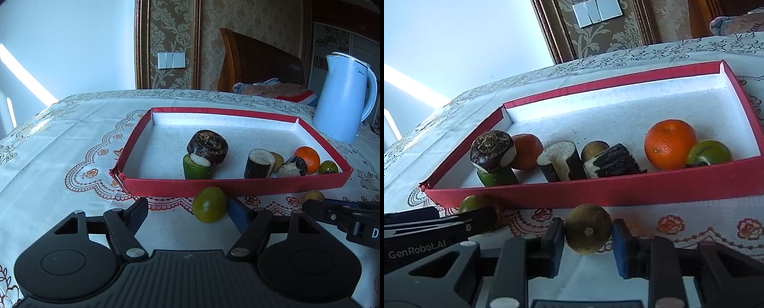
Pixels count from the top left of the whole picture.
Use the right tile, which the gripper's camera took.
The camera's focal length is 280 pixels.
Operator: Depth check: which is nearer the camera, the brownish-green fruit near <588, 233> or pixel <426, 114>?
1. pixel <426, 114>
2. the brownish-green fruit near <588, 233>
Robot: 2. the brownish-green fruit near <588, 233>
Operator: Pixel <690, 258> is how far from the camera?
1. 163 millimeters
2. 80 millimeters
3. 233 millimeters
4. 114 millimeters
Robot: 2. 80 millimeters
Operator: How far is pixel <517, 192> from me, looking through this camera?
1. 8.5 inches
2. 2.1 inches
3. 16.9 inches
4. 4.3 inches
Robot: 1. 8.5 inches
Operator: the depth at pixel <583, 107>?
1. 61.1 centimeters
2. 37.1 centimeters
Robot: 2. 37.1 centimeters
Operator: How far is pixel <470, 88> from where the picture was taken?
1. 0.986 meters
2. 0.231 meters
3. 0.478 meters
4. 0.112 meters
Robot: 1. 0.986 meters
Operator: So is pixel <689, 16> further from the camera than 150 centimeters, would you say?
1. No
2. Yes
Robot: 1. No
